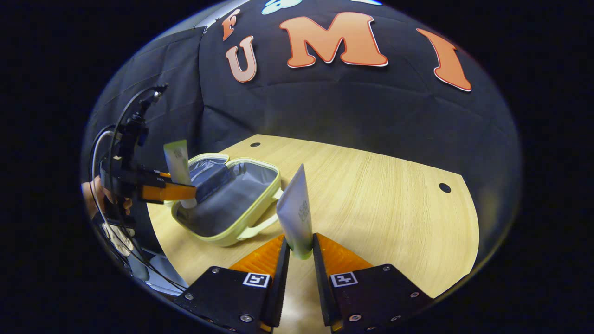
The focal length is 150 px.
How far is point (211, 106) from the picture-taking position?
0.816 meters

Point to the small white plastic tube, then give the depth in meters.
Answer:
[296, 213], 0.093 meters

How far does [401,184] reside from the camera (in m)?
0.364

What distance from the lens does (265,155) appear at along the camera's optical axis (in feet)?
1.952

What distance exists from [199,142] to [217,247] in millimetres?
922

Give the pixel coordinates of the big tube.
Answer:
(177, 162)

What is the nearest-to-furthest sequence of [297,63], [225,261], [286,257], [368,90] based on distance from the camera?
[286,257] → [225,261] → [368,90] → [297,63]

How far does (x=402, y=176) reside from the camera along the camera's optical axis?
0.393 metres

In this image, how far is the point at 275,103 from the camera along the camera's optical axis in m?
0.597

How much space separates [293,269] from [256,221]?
0.148 metres

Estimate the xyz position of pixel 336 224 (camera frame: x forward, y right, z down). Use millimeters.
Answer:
(294, 81, 130)

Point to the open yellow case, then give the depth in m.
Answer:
[227, 199], 0.375 m

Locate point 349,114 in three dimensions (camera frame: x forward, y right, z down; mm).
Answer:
(474, 179, -229)

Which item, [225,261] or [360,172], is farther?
[360,172]

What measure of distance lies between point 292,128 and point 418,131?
52.8 centimetres

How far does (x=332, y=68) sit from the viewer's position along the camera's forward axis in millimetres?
373

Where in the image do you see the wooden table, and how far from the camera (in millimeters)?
[394, 208], 299 millimeters

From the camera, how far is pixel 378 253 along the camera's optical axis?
21.4 centimetres

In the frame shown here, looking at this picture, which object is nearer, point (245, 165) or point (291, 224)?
point (291, 224)

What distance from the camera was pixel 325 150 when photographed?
1.899 feet

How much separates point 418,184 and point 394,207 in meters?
0.152
